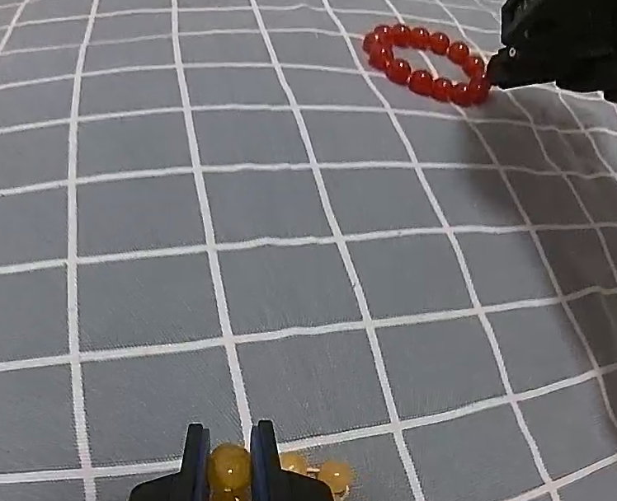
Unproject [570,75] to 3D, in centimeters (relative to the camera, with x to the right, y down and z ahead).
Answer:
(13.5, -9.2, 22.3)

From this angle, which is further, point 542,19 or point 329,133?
point 329,133

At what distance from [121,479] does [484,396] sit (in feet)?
0.410

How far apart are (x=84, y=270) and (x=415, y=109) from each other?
0.183m

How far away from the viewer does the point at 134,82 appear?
0.225m

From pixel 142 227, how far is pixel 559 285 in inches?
7.05

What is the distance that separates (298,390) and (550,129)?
233mm

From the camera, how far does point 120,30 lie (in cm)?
25.6

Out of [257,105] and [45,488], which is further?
[257,105]

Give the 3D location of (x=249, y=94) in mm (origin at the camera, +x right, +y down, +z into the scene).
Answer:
(-26, -75, 235)

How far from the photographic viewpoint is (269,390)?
0.153 m

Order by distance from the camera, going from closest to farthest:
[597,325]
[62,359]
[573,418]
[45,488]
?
[45,488]
[62,359]
[573,418]
[597,325]

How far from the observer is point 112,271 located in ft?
0.541

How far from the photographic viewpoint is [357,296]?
0.597ft

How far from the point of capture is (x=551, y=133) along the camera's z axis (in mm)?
281

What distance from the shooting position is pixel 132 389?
143mm

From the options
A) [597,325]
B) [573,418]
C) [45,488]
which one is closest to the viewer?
[45,488]

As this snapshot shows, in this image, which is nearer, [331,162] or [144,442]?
[144,442]

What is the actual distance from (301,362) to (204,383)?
0.107 ft

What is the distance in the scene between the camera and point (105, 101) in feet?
0.700

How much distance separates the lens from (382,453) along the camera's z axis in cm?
14.9

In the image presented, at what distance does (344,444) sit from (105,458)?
0.239 feet

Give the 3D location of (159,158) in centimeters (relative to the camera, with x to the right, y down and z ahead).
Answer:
(-5.9, -3.8, 19.8)
